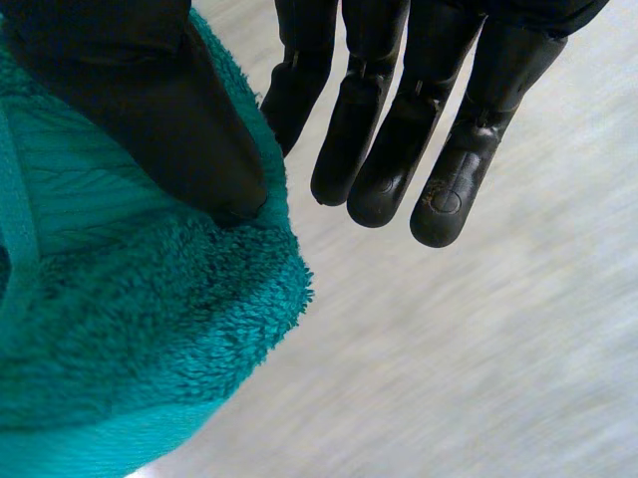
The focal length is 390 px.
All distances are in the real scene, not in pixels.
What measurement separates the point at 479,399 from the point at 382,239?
0.662 ft

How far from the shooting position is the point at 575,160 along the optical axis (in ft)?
1.284

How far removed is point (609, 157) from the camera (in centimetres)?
39.0

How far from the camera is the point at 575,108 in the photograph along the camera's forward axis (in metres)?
0.387

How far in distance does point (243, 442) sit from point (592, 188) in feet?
1.488

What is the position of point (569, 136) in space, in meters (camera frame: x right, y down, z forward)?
(0.254, -0.099, 0.389)

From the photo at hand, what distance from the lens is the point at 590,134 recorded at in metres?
0.389

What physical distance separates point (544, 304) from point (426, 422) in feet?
0.580

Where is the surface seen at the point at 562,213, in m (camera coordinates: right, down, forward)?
(0.251, -0.023, 0.396)

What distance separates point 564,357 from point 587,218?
146 millimetres

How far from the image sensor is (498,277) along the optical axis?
1.327ft

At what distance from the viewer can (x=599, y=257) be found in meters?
0.399

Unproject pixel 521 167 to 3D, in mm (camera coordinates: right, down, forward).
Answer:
(208, -69, 394)

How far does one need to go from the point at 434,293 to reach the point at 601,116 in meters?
0.242

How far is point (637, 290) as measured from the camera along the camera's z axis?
0.397 m

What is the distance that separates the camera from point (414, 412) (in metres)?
0.419

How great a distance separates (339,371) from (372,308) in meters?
0.078

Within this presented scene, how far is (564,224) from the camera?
397 mm
